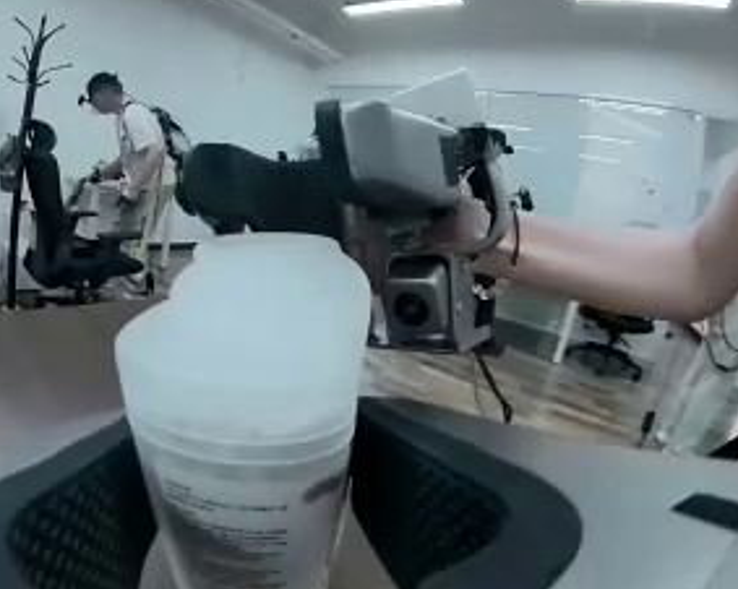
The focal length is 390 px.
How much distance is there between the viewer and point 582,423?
7.584 ft

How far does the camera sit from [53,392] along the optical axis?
385 millimetres

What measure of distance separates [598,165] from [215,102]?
3.87 metres

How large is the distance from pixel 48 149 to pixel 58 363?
1391 millimetres

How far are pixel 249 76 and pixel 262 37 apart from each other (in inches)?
20.23

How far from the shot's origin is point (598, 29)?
3.44m

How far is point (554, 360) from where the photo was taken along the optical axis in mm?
3235

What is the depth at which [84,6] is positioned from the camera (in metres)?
1.98

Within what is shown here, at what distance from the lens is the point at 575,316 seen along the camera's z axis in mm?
3647

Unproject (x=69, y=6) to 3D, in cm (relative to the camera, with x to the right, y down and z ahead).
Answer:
(-216.4, -215.9, 187.6)

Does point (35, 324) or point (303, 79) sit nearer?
point (35, 324)

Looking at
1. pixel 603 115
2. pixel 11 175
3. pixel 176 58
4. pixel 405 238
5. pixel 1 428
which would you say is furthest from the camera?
pixel 603 115

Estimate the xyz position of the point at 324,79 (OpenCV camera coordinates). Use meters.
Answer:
(-0.462, -2.764, 4.629)

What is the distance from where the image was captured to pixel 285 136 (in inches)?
174.56

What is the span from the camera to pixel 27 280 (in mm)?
1780

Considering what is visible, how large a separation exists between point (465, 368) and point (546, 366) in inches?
33.35

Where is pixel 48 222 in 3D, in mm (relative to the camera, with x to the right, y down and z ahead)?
(-1403, -271, 1349)

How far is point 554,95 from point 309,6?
2.96 m

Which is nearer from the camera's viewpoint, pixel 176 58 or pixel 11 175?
pixel 11 175

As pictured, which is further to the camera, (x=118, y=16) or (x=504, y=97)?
(x=504, y=97)

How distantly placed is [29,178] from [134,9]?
2.23 metres

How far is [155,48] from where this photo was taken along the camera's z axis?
8.724 ft

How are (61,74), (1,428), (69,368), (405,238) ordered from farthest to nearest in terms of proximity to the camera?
(61,74), (69,368), (1,428), (405,238)
